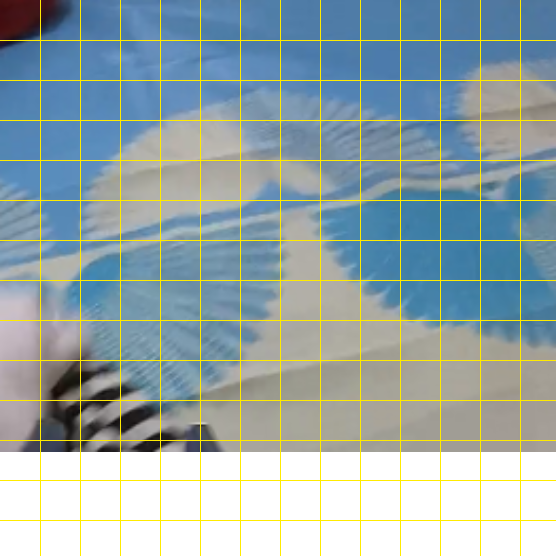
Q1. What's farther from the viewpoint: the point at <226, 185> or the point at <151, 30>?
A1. the point at <151, 30>

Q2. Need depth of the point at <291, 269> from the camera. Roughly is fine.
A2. approx. 356mm

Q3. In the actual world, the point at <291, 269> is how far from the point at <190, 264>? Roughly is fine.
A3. approx. 59mm

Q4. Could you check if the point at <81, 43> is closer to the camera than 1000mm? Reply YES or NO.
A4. YES

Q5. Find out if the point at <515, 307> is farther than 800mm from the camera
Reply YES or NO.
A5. NO

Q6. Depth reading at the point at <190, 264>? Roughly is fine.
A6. approx. 363mm

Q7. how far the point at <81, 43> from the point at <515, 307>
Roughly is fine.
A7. approx. 547mm

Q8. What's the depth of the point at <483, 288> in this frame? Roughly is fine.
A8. approx. 336mm

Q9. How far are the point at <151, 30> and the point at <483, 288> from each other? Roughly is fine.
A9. approx. 488mm

